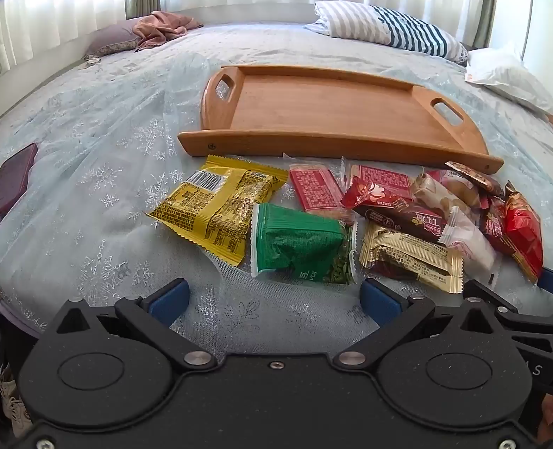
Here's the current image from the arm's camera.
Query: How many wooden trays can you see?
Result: I can see one wooden tray.
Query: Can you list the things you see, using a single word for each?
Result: Tray, packets, cover, pillows, curtains, gripper
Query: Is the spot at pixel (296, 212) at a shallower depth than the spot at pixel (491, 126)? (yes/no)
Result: yes
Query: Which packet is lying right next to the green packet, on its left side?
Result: The yellow packet is next to the green one, on its left.
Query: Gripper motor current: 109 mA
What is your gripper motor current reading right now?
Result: My gripper motor current reads 109 mA.
